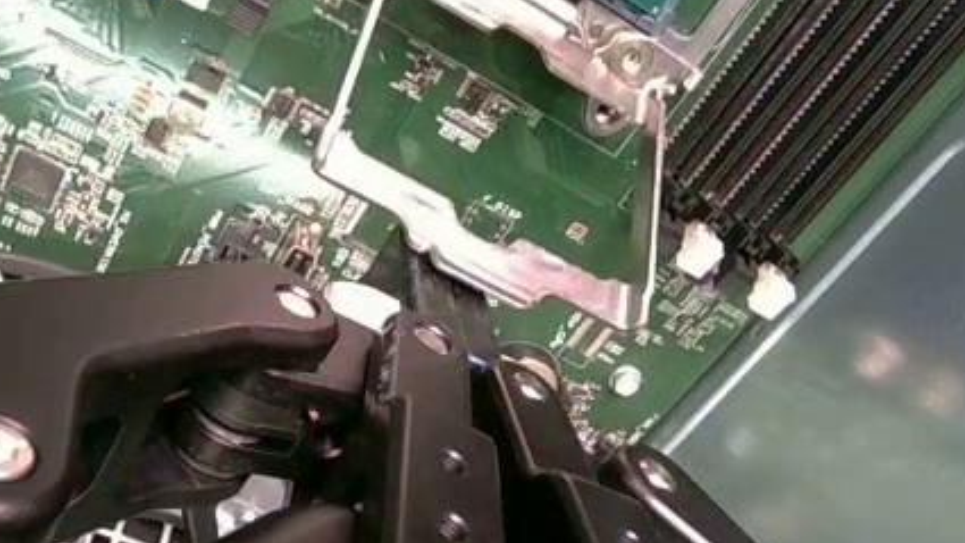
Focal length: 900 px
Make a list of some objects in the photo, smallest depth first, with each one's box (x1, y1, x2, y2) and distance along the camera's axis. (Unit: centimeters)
1. black chip: [186, 59, 227, 93], 18.4 cm
2. black chip: [263, 89, 297, 120], 18.8 cm
3. black chip: [5, 148, 66, 211], 19.7 cm

